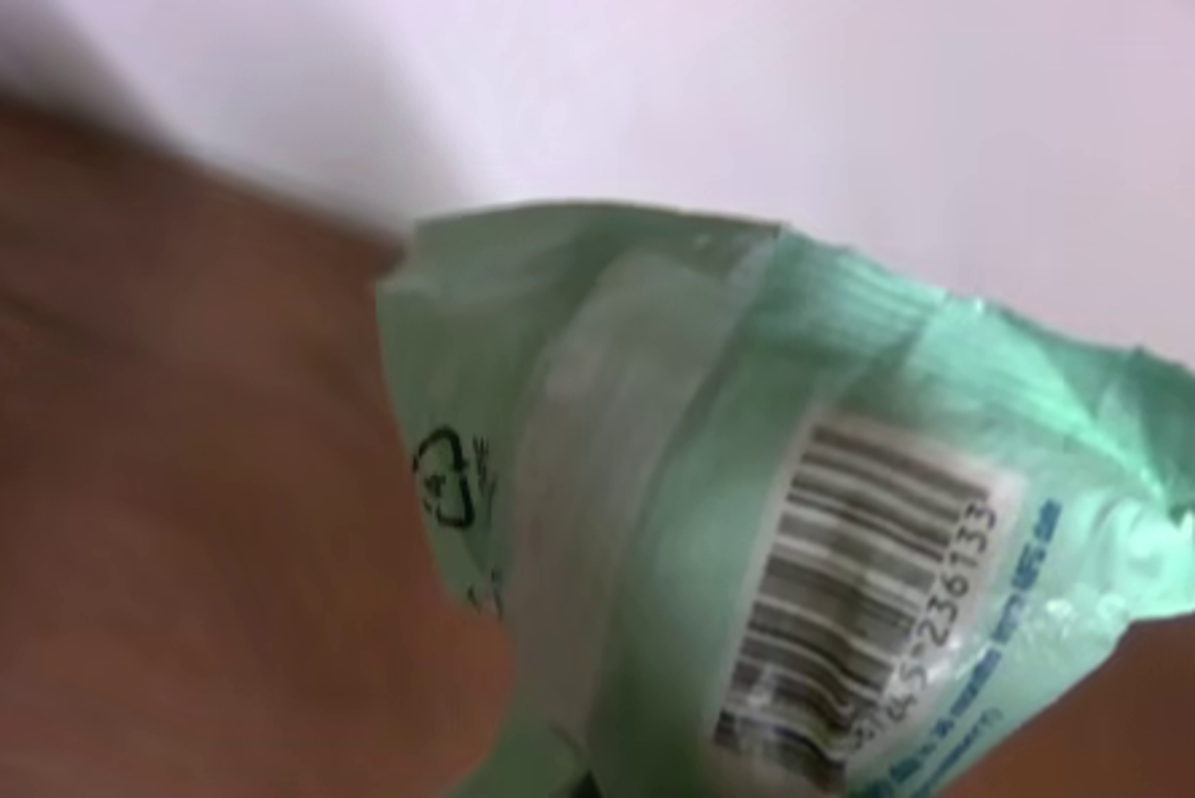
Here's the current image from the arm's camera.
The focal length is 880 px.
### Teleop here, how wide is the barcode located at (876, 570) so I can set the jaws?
~1.6cm

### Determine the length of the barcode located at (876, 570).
~2.8cm

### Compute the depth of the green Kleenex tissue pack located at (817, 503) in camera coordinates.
~7.0cm

